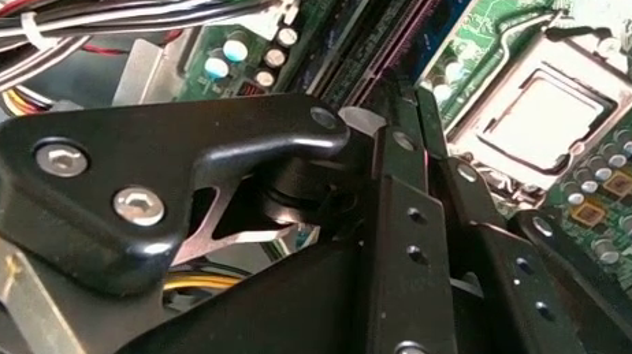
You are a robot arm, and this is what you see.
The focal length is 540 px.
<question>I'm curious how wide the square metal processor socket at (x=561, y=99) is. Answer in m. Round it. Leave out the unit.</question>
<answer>0.05</answer>
